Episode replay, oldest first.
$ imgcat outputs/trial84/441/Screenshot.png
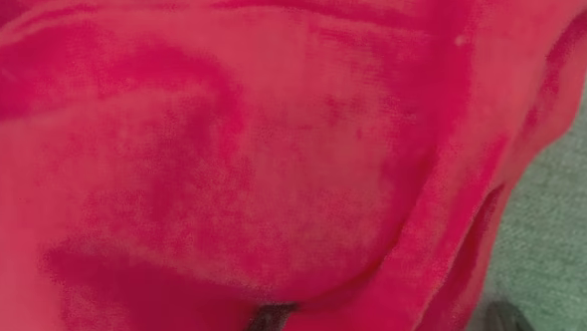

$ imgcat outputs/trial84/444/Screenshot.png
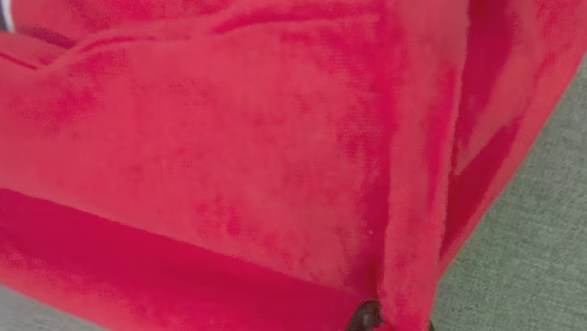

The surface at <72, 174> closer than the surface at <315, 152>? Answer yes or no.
no

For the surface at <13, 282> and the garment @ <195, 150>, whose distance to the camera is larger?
surface at <13, 282>

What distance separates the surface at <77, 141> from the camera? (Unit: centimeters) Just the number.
14.7

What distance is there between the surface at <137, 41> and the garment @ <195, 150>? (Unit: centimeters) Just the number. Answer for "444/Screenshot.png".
3.2

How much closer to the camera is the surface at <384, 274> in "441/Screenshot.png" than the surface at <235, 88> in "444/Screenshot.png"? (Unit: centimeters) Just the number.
4.7

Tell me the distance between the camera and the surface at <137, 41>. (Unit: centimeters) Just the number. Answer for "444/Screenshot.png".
14.1

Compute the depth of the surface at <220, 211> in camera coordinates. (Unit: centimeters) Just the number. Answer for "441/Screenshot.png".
8.9

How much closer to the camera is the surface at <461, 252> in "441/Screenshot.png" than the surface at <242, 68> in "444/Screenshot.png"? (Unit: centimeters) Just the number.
4.7

